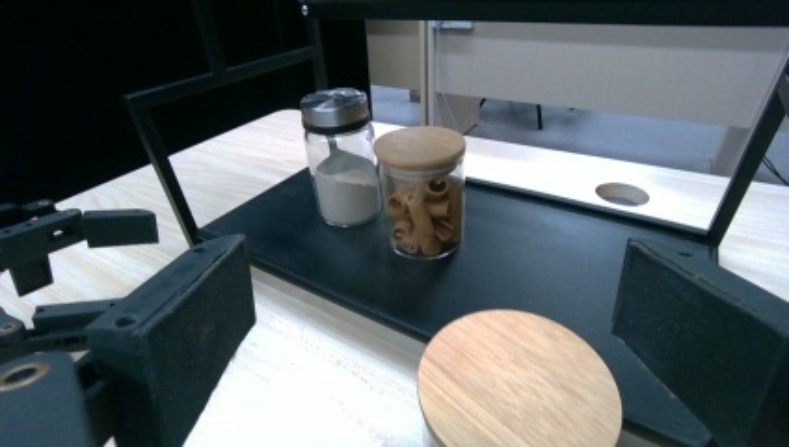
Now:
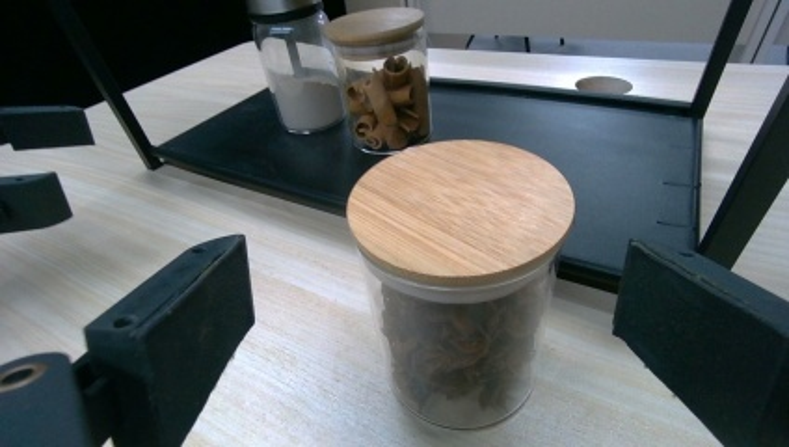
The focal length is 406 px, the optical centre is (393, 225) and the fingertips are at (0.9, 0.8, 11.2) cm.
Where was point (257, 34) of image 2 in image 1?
[309, 138]
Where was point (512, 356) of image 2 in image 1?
out of view
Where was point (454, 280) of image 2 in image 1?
out of view
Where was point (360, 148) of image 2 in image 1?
[394, 249]
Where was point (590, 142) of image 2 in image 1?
[612, 264]
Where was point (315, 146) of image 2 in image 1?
[352, 242]
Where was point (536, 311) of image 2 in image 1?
out of view
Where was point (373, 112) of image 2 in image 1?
[410, 220]
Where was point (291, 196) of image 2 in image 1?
[330, 297]
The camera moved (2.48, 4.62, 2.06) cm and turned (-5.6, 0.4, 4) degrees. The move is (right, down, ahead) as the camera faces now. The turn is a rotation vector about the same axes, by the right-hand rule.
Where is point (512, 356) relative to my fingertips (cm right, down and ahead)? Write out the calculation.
In image 1: out of view, so can't triangulate
Depth by eye ≈ 13.2 cm
Right of the camera = (x − centre x) × depth ÷ focal length = (512 − 393) × 13.2 ÷ 406 = 3.9 cm
Down from the camera = (y − centre y) × depth ÷ focal length = (356 − 225) × 13.2 ÷ 406 = 4.3 cm
From the fingertips = (right, down, depth) − fingertips = (3.9, 4.3, 13.2) − (0.9, 0.8, 11.2) = (3.0, 3.5, 2.0) cm
Between the fingers? no
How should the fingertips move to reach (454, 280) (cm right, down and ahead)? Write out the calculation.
In image 1: out of view, so can't triangulate
Depth by eye ≈ 10.2 cm
Right of the camera = (x − centre x) × depth ÷ focal length = (454 − 393) × 10.2 ÷ 406 = 1.5 cm
Down from the camera = (y − centre y) × depth ÷ focal length = (280 − 225) × 10.2 ÷ 406 = 1.4 cm
From the fingertips = (right, down, depth) − fingertips = (1.5, 1.4, 10.2) − (0.9, 0.8, 11.2) = (0.6, 0.6, -1.0) cm
Between the fingers? yes
